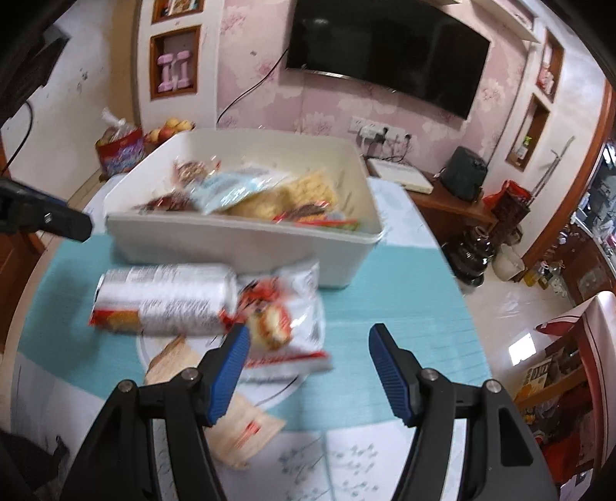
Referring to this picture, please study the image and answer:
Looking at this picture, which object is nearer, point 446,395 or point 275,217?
point 446,395

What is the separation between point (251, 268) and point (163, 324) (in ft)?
0.346

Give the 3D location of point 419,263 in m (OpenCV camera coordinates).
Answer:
(0.159, -0.003, 0.313)

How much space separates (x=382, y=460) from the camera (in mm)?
150

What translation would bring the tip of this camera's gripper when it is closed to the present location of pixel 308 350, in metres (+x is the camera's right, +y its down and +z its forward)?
(-0.001, 0.025, 0.035)

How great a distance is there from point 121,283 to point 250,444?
0.195m

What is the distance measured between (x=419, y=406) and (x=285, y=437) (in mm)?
149

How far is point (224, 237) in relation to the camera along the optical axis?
0.201 metres

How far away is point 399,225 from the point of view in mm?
366

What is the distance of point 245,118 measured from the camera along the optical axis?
108.4 centimetres

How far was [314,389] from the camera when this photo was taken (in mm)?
192

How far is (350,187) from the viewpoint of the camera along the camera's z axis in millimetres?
343

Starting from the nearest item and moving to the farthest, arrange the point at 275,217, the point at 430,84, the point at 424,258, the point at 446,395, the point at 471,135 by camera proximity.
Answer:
the point at 446,395
the point at 275,217
the point at 424,258
the point at 430,84
the point at 471,135

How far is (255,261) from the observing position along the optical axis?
0.226 m

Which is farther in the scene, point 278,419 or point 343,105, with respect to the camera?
point 343,105

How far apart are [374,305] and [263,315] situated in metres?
0.137

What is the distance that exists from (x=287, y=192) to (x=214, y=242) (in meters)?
0.119

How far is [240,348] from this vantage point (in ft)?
0.343

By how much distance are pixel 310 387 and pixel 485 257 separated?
1329 millimetres

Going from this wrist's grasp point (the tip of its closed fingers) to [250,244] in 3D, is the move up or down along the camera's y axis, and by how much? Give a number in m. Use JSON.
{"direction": "up", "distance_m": 0.055}

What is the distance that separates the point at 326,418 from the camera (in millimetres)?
175

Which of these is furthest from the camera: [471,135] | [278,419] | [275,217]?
[471,135]

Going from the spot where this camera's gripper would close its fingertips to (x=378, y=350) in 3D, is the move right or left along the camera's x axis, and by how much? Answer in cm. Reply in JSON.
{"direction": "right", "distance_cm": 3.2}

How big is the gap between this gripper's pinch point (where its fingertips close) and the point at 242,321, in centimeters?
7.7

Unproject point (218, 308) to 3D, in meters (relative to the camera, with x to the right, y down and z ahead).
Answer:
(-0.078, 0.037, 0.190)

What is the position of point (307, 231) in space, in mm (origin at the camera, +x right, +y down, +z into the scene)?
(-1, -28, 193)

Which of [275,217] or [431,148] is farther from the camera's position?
[431,148]
